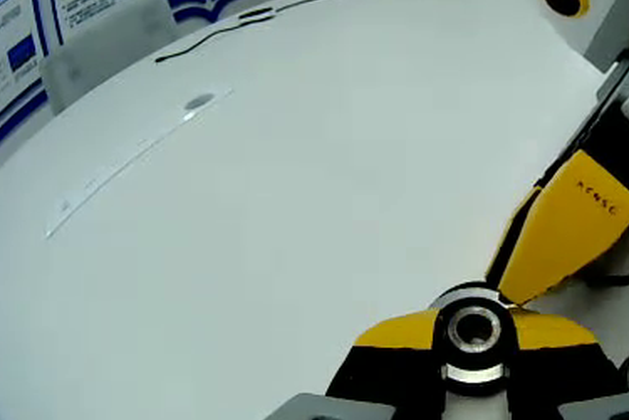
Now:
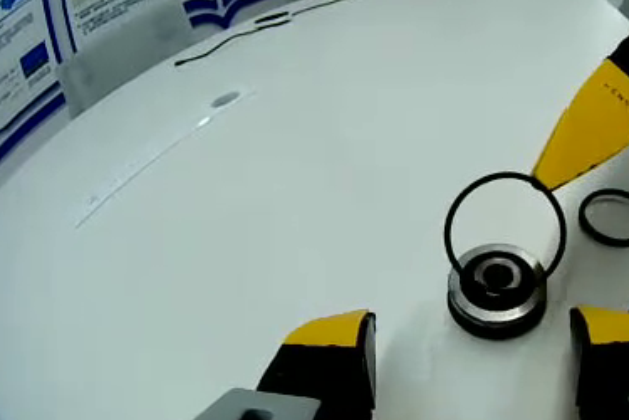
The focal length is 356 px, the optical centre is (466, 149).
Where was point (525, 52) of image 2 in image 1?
[514, 56]
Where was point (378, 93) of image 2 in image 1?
[354, 98]
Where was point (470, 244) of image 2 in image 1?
[446, 281]
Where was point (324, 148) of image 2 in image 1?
[293, 161]
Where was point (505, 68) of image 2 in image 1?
[492, 72]
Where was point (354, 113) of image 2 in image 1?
[328, 121]
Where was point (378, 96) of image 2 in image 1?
[354, 102]
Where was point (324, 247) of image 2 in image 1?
[286, 278]
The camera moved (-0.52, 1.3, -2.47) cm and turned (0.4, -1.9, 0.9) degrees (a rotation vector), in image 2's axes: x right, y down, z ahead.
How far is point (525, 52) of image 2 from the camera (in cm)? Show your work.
Match in image 1: (514, 56)
Lens distortion: small
Without the rotation = (514, 56) rotated by (-0.4, 1.9, -0.9) degrees = (525, 57)
Shift in y = 57 - 52 = 5 px, too small to triangulate
Depth: about 41.9 cm
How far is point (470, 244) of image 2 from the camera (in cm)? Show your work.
Match in image 1: (446, 281)
Lens distortion: too large to triangulate
Depth: about 18.2 cm
